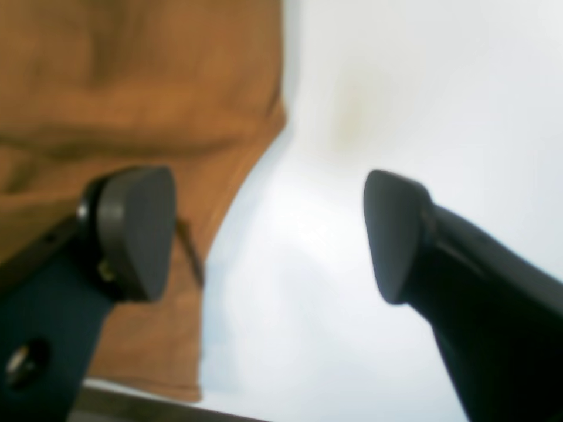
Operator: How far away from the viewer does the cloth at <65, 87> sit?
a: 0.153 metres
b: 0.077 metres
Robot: a
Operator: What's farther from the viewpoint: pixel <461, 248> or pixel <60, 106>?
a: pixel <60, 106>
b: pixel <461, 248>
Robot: a
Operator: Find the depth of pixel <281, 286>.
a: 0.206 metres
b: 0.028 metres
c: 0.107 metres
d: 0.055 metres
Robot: a
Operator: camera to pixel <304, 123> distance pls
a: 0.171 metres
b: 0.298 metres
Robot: a
